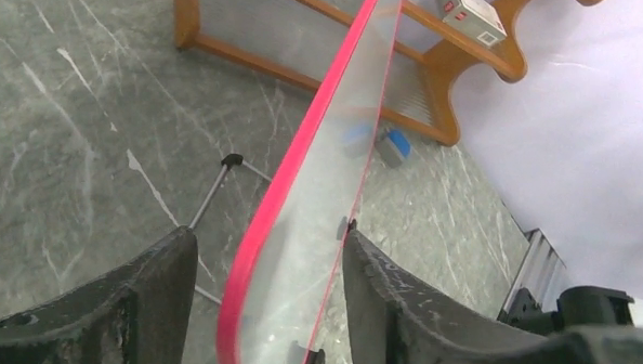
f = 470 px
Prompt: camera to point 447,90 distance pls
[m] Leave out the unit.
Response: 0.820

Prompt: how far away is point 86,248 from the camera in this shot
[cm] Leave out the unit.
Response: 35.1

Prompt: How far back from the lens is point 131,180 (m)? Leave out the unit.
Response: 0.400

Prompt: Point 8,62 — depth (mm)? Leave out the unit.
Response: 370

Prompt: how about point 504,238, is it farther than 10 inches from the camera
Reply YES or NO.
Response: YES

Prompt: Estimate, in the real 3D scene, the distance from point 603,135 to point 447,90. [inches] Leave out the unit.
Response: 10.3

